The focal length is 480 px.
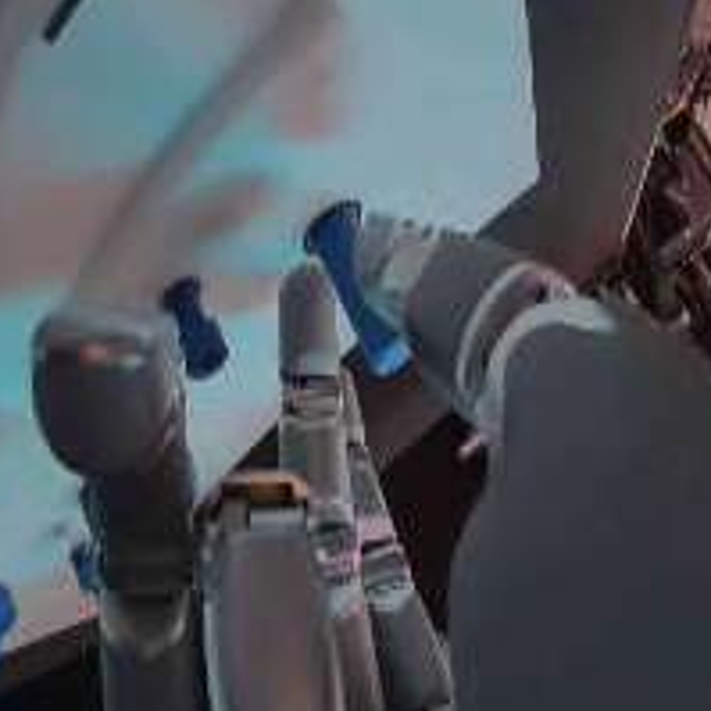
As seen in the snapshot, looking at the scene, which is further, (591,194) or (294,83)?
(591,194)

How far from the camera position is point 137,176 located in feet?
0.335

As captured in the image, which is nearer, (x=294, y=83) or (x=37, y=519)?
(x=294, y=83)

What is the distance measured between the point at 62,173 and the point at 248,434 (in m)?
0.188

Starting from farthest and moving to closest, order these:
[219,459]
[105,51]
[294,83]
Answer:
[219,459], [294,83], [105,51]

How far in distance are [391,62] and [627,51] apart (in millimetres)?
132

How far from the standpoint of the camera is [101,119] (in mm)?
87

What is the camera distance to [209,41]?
90mm

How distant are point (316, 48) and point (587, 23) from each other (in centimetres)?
11.1

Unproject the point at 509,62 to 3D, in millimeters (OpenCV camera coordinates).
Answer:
(48, -81, 148)

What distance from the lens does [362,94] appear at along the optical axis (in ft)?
0.414

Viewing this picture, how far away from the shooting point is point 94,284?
115 millimetres

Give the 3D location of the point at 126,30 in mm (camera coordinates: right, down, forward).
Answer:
(-43, -47, 78)

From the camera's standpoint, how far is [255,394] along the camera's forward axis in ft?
0.745

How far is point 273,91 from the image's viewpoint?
0.107 meters

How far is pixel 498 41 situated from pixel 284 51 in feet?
0.241

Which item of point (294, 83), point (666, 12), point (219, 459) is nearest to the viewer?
point (294, 83)

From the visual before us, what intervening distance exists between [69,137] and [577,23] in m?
0.158

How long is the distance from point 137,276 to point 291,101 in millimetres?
52

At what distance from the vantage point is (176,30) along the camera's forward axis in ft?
0.276

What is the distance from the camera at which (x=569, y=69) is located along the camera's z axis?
0.171m

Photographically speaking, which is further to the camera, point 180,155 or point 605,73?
point 605,73

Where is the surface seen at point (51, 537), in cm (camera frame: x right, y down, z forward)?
(-14.0, 5.9, 19.3)
